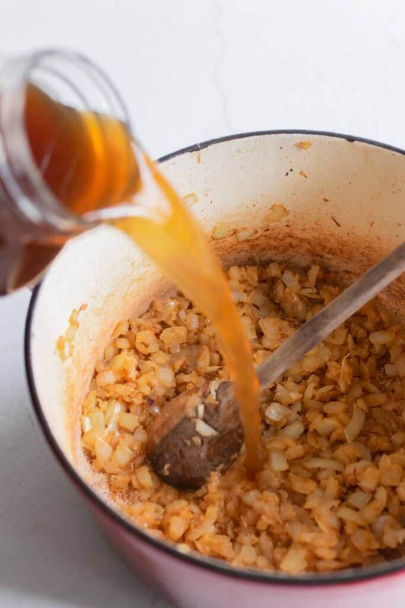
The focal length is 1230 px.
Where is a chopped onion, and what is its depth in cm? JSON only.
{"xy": [354, 423], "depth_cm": 60.3}
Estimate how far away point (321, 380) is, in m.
0.63
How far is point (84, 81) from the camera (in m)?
0.50
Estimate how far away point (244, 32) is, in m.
0.79
